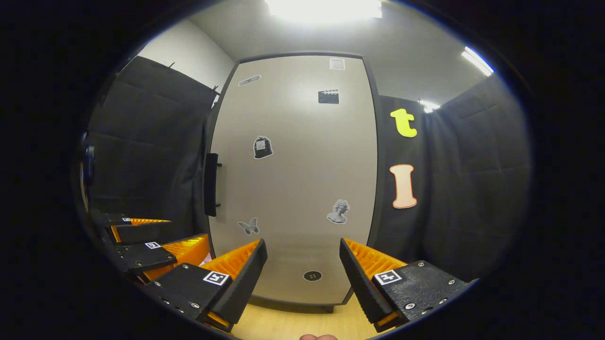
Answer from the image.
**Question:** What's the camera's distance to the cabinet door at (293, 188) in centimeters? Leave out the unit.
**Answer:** 28.8

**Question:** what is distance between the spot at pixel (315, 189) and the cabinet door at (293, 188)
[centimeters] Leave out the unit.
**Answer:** 4.3

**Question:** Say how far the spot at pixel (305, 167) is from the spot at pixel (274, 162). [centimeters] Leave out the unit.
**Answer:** 6.1

